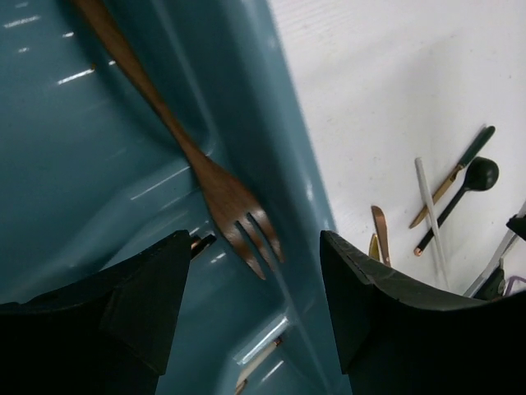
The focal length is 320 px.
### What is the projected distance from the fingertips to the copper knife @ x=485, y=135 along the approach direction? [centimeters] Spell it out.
Twenty-five centimetres

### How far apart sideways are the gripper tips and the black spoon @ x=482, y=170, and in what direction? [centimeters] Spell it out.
Right: thirty centimetres

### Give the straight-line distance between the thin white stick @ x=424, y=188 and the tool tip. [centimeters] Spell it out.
Thirty centimetres

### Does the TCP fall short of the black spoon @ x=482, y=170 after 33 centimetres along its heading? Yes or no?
No

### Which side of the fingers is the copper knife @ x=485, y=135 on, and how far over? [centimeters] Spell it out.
Right: thirty centimetres

